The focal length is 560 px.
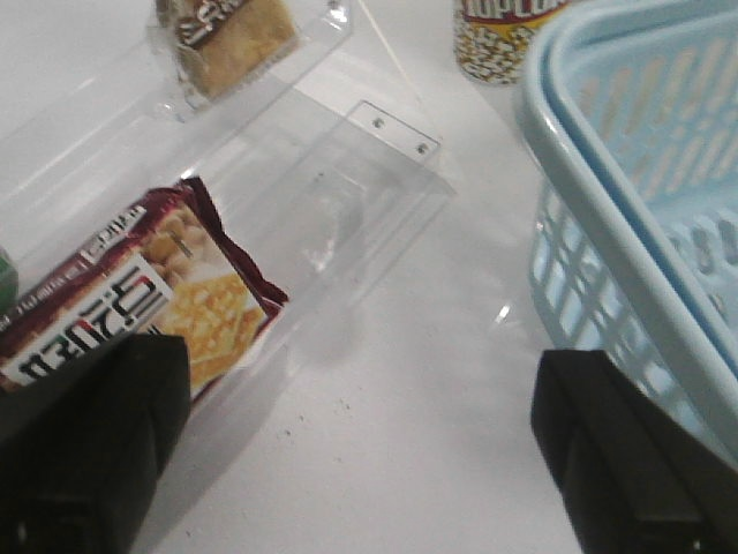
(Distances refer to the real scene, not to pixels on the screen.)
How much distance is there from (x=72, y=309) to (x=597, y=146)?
0.248m

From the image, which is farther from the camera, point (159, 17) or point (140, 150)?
point (140, 150)

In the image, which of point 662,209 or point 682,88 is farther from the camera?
point 662,209

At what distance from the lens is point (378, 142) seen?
48.1 cm

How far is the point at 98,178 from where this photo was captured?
471 millimetres

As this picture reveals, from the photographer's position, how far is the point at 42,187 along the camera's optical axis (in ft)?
1.523

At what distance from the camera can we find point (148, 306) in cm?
30.1

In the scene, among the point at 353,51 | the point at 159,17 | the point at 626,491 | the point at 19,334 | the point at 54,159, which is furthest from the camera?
the point at 353,51

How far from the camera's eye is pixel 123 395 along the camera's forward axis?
87 millimetres

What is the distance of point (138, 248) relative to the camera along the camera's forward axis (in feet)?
0.945

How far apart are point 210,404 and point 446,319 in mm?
168

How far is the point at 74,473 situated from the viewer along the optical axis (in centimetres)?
7.1

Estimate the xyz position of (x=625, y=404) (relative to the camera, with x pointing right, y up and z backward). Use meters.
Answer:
(0.040, -0.024, -0.090)

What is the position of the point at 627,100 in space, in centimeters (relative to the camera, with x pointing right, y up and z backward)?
(14.0, 8.1, -30.9)

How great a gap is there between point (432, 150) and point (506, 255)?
11.3 cm

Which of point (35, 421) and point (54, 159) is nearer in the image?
point (35, 421)

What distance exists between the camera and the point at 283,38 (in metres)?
0.363

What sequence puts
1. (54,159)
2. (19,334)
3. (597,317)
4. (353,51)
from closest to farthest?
(19,334), (597,317), (54,159), (353,51)

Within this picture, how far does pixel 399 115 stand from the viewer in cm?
49.5

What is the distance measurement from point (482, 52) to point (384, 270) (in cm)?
21.0

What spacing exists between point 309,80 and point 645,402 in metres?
0.480

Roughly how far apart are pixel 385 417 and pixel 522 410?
3.44 inches

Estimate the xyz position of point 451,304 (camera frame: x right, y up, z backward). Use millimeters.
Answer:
(58, -37, -401)
